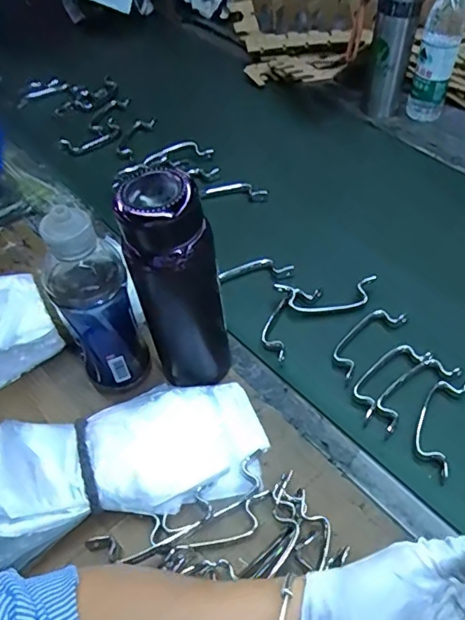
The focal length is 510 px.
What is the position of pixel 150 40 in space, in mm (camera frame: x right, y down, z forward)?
(-178, -590, 1212)

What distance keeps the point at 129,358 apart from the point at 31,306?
0.129m

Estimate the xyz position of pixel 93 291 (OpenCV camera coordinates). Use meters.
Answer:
(-0.116, -0.014, 0.446)

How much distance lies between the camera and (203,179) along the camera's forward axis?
0.832 metres

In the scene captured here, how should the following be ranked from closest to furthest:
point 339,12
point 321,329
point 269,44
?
point 321,329, point 269,44, point 339,12

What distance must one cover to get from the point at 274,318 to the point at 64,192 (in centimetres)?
42.5

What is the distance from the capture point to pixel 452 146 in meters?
0.899

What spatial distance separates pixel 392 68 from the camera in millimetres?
915

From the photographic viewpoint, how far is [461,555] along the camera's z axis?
296 millimetres

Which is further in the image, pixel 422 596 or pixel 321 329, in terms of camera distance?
pixel 321 329

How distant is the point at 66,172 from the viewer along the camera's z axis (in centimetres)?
89.7

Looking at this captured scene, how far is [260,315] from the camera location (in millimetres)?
622

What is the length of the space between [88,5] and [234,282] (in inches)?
36.53

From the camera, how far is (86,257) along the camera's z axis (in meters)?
0.441

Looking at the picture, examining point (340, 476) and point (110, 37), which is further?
point (110, 37)

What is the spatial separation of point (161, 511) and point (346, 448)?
191mm

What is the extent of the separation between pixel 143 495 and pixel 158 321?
0.168 meters

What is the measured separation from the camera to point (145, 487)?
47.8cm

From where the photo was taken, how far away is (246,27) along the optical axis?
3.961 ft

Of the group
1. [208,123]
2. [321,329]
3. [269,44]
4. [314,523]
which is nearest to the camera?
[314,523]

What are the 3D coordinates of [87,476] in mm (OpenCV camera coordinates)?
(-131, 153, 466)

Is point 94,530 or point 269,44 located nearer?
point 94,530

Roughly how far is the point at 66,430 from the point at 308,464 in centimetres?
24.0
